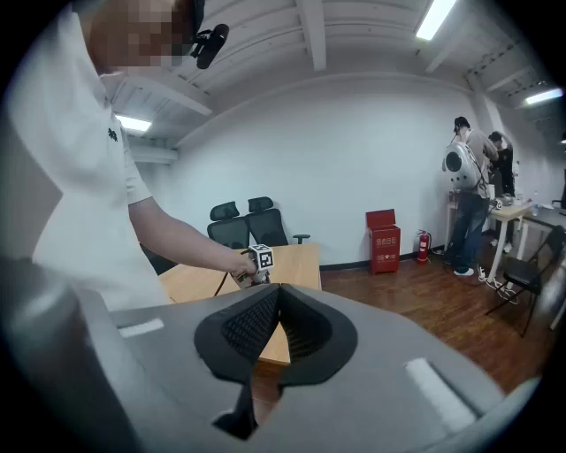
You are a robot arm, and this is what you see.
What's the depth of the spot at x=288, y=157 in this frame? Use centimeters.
It's about 129 cm away.

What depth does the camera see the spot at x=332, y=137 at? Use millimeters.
It's roughly 1134 mm from the lens.

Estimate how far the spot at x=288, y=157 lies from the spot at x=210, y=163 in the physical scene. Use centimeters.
Estimated: 104 cm.

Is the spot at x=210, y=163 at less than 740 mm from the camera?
no

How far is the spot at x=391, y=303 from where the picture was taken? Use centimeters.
Looks like 80 cm.

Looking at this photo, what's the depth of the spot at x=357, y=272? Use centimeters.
Roughly 131 cm from the viewpoint.

